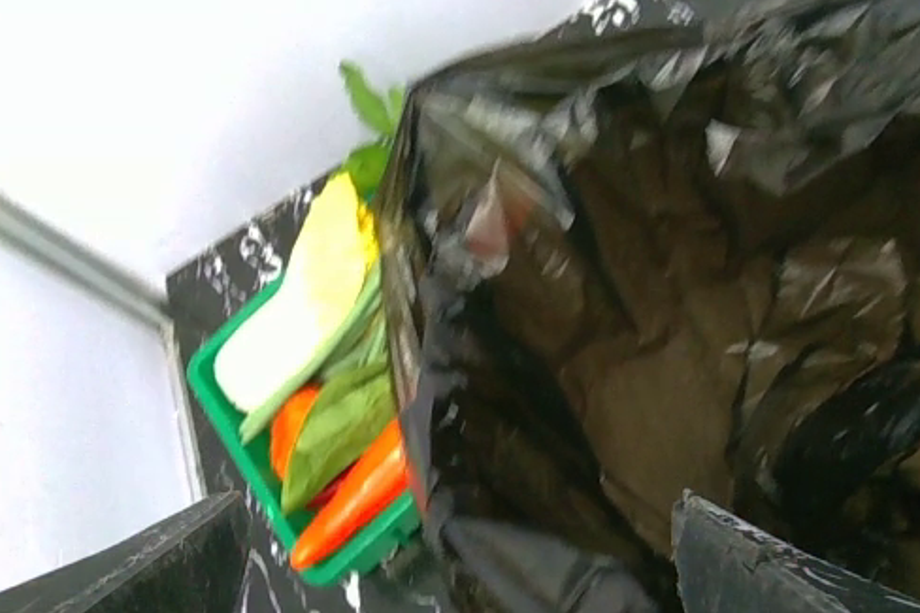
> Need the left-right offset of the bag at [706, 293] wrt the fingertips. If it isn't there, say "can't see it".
116 millimeters right
